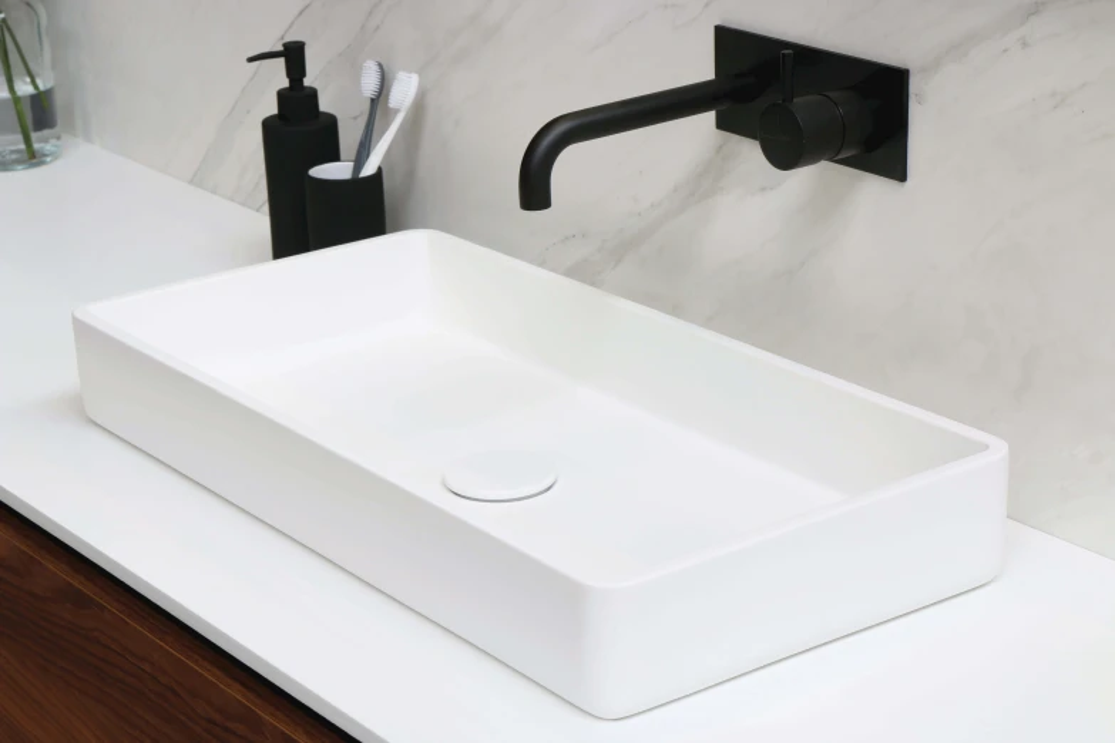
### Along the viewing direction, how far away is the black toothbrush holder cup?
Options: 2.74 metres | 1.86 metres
1.86 metres

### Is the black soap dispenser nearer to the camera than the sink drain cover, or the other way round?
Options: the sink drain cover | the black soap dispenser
the sink drain cover

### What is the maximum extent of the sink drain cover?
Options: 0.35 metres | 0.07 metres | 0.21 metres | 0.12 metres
0.07 metres

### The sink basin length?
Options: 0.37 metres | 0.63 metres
0.63 metres

